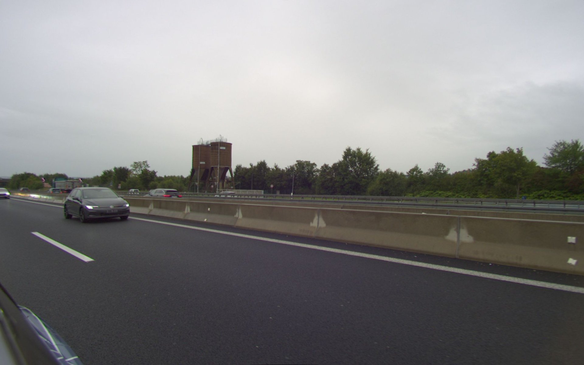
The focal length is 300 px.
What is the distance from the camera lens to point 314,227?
8477 millimetres

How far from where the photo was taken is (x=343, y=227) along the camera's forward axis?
26.0ft

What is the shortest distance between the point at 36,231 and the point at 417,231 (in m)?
12.1

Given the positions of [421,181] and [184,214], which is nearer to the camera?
[184,214]

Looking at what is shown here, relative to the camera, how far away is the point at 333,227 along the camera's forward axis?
8105 millimetres

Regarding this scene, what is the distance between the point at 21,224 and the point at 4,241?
5130 mm

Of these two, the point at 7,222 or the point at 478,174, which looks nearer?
the point at 7,222

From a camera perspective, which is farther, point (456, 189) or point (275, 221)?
point (456, 189)

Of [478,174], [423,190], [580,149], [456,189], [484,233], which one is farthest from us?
[423,190]

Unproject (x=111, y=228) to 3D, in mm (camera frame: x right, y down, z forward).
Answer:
(-6409, 1665, 11048)

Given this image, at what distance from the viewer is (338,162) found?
7339cm

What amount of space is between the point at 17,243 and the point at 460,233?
433 inches

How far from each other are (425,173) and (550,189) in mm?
26490

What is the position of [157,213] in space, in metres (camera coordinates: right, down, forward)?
(-6.33, 1.51, 14.76)

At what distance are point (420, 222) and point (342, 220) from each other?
1983 millimetres

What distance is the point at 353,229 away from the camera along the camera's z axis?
767 cm

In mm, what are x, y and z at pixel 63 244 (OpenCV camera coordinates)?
(-5930, 1613, 8041)

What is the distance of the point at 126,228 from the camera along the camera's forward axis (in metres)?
11.2

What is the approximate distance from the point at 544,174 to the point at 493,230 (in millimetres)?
65891

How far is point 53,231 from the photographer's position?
10359 mm

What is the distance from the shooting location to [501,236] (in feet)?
18.5

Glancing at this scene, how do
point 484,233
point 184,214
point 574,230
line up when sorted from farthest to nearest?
point 184,214 > point 484,233 > point 574,230

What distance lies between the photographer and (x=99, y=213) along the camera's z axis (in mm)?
13741
